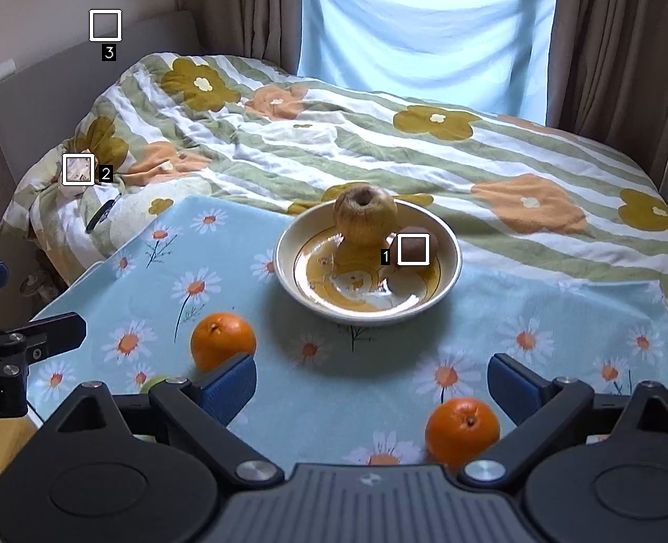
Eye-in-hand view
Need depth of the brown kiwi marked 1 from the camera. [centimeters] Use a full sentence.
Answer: Seen from the camera, the brown kiwi marked 1 lies at a depth of 40.1 cm.
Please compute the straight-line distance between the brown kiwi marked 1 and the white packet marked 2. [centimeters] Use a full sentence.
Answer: Between the brown kiwi marked 1 and the white packet marked 2, the distance is 104.5 cm.
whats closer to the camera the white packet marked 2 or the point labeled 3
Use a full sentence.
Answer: Weighing the white packet marked 2 against the point labeled 3 for camera distance, the nearer is the white packet marked 2.
